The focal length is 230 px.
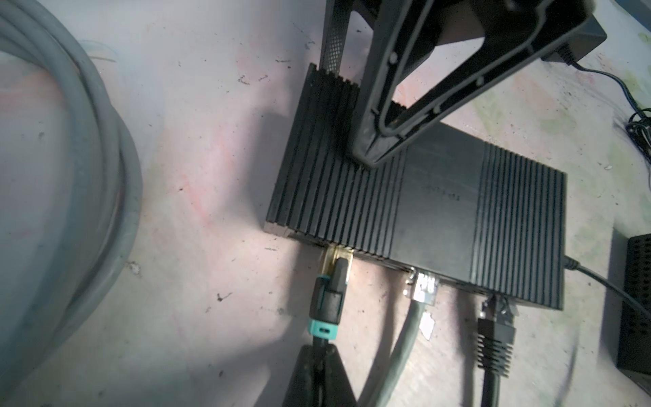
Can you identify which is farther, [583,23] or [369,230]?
[369,230]

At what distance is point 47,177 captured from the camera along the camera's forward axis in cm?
9.4

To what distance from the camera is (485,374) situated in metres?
0.11

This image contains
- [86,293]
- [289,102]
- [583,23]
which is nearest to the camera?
[583,23]

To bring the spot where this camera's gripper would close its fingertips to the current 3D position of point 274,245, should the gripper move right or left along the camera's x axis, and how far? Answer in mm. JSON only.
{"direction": "left", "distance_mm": 20}

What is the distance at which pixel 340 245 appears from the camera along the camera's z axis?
0.10 metres

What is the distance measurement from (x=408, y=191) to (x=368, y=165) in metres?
0.02

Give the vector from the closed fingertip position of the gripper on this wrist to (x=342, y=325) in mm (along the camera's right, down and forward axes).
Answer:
(13, -5, 13)

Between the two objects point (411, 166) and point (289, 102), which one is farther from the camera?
point (289, 102)

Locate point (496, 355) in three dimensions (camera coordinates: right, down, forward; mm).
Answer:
(85, 59, 107)

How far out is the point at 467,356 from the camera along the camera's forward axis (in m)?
0.12

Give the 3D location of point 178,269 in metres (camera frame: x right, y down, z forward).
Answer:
(-0.059, 0.019, 0.096)

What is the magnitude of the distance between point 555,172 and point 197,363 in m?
0.21

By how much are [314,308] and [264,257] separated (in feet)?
0.11

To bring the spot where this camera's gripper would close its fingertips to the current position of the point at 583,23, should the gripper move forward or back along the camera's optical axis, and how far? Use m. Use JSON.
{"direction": "back", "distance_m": 0.036}

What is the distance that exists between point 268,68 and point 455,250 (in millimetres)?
142

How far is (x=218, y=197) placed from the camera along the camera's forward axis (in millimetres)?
109

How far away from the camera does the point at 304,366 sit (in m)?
0.08

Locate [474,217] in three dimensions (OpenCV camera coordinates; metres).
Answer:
(0.080, -0.002, 0.116)

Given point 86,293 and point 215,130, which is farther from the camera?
point 215,130

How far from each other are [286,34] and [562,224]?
0.20 meters

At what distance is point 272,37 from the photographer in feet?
0.48

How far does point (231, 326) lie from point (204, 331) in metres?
0.01

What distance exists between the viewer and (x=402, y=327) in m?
0.11

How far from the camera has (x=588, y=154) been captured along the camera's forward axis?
201mm

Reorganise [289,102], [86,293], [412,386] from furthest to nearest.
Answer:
[289,102], [412,386], [86,293]

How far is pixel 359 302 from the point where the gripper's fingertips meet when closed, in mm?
31
